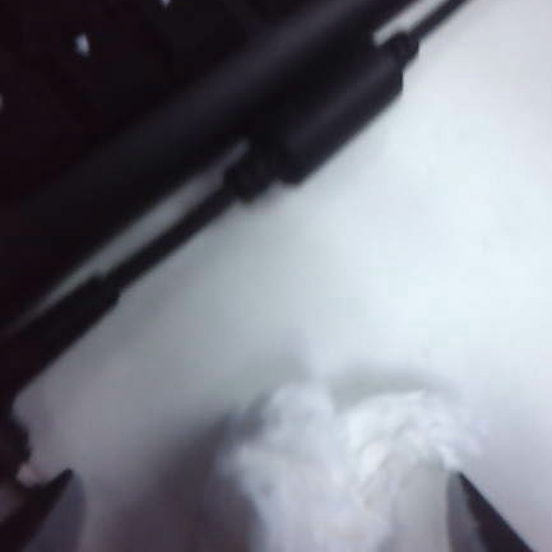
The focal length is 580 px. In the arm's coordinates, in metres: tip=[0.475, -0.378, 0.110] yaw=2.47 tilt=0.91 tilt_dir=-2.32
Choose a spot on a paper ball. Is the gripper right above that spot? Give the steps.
Paper ball: at (344, 468)
Going straight down, the gripper lands at: (259, 480)
Offset right in the picture ~ 0.015 m
Offset up in the picture ~ 0.003 m
Picture right, in the arm's axes = (cos(yaw), sin(yaw)) = (cos(2.47), sin(2.47)) = (-0.783, 0.622)
Picture up, in the arm's axes = (-sin(yaw), cos(yaw)) = (-0.622, -0.783)
Move = offset right * picture right + offset up * picture up = 0.015 * (-0.783, 0.622) + 0.003 * (-0.622, -0.783) = (-0.014, 0.007) m
Target = tip + move = (0.475, -0.378) + (-0.014, 0.007) = (0.461, -0.371) m
Distance to move = sqrt((-0.014)**2 + 0.007**2) = 0.016 m
Lined up (within 0.02 m)? 0.016 < 0.02, so yes
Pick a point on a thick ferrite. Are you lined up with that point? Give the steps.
Thick ferrite: at (319, 119)
Going straight down, the gripper lands at: (259, 480)
Offset right in the picture ~ 0.007 m
Offset up in the picture ~ 0.065 m
Picture right, in the arm's axes = (cos(yaw), sin(yaw)) = (cos(2.47), sin(2.47)) = (-0.783, 0.622)
Picture up, in the arm's axes = (-sin(yaw), cos(yaw)) = (-0.622, -0.783)
Move = offset right * picture right + offset up * picture up = 0.007 * (-0.783, 0.622) + 0.065 * (-0.622, -0.783) = (-0.046, -0.047) m
Target = tip + move = (0.475, -0.378) + (-0.046, -0.047) = (0.429, -0.425) m
Distance to move = sqrt((-0.046)**2 + (-0.047)**2) = 0.066 m
Lined up (within 0.02 m)? 0.066 >= 0.02, so no
